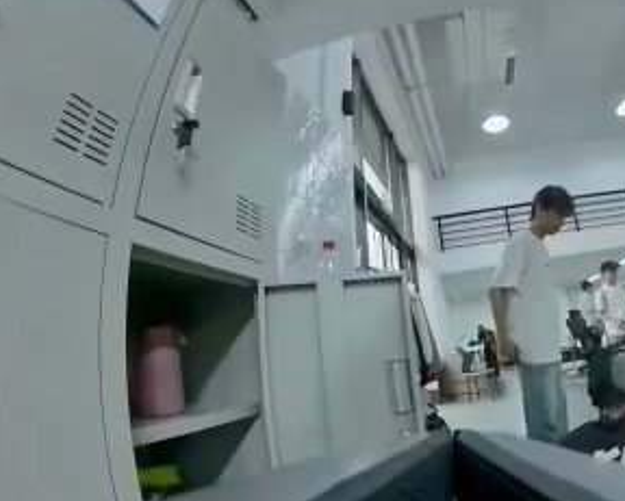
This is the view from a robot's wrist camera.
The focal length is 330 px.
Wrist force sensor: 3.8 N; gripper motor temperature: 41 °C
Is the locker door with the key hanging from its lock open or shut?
It is shut.
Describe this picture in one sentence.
A tilted view shows grey metal lockers on the left, one of them open with items inside, and people in a bright, high-ceilinged room on the right.
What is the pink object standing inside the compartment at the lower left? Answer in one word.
Bottle
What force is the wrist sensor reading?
The wrist force sensor reads 3.8 N.
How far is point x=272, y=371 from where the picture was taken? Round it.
56 centimetres.
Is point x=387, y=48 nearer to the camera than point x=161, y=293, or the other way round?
Point x=161, y=293.
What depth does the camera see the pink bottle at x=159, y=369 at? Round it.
52 centimetres.
